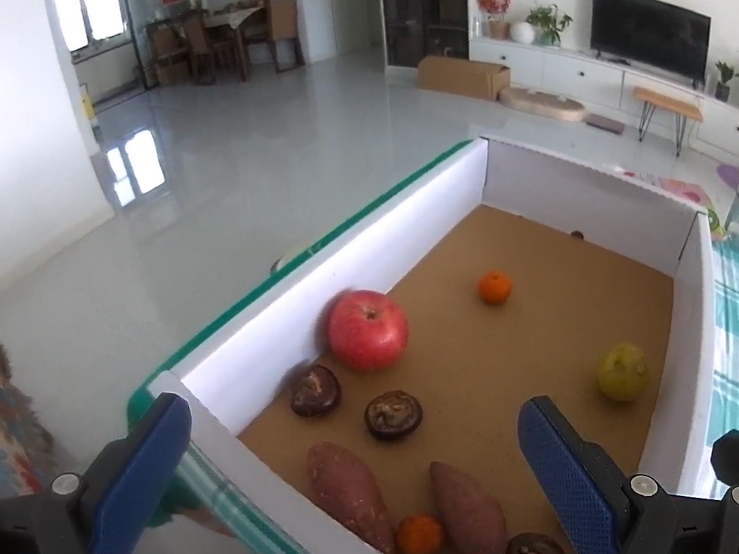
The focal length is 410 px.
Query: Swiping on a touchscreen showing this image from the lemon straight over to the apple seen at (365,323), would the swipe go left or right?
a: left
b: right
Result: a
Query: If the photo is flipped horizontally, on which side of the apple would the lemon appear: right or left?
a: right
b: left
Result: b
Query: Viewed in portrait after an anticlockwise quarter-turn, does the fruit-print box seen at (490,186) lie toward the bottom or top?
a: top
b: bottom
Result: a
